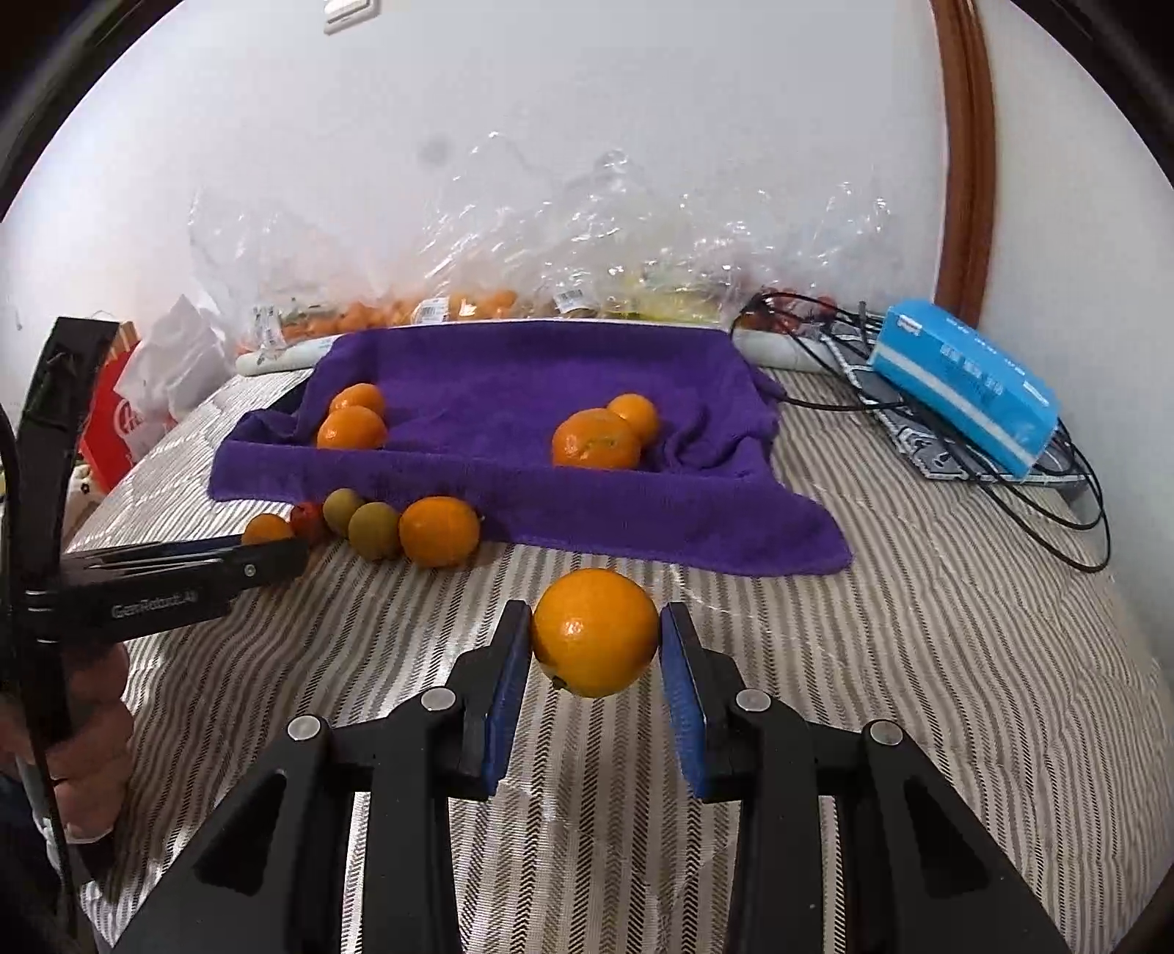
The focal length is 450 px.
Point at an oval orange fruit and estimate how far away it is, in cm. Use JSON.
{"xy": [593, 439], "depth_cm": 20.7}
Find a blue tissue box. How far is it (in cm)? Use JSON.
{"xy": [927, 352], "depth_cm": 24.8}
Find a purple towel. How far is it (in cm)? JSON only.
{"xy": [478, 395], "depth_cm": 32.1}
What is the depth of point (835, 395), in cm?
32.7
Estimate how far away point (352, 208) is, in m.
0.441
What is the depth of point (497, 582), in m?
0.189
